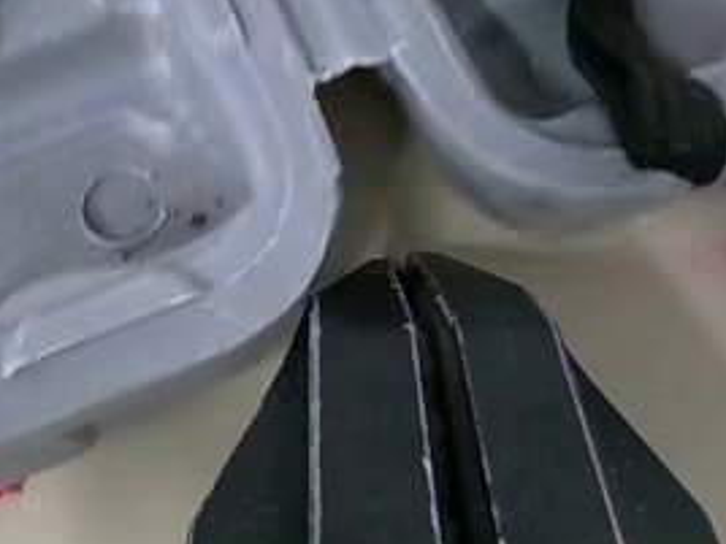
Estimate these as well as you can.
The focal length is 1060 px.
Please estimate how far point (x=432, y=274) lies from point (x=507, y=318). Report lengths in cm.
It's about 0.9 cm.

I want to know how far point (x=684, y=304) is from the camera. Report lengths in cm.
10.5 cm.

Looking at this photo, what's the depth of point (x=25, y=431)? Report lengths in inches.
Close to 3.1 in.

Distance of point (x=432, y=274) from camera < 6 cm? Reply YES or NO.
NO

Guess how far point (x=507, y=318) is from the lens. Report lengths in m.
Roughly 0.086 m from the viewpoint.

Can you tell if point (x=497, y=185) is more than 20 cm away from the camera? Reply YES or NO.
NO

